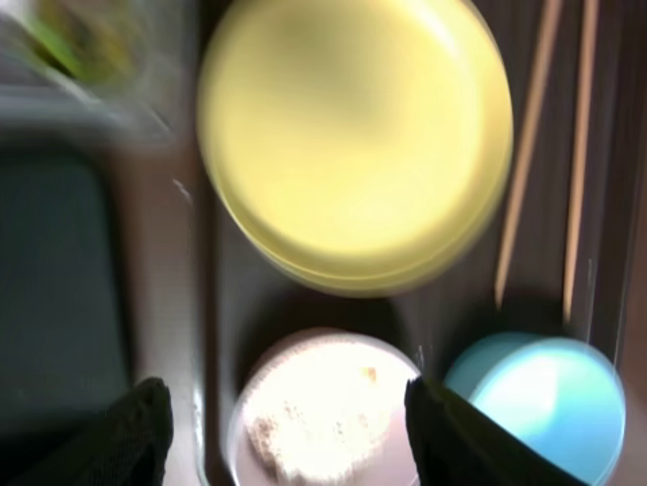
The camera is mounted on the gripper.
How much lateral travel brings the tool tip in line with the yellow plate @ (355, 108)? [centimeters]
4.3 centimeters to the right.
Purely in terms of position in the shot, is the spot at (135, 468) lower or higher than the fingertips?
Lower.
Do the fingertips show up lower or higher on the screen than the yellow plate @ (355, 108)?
Lower.
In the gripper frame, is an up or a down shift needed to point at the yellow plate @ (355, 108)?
Up.
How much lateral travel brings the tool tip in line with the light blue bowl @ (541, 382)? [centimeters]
18.5 centimeters to the right.
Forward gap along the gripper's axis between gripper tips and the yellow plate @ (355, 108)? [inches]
Approximately 8.0 inches.
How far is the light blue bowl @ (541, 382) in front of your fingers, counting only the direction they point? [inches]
Approximately 6.6 inches.
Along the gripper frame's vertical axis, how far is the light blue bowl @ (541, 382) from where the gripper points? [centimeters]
15.6 centimeters down.
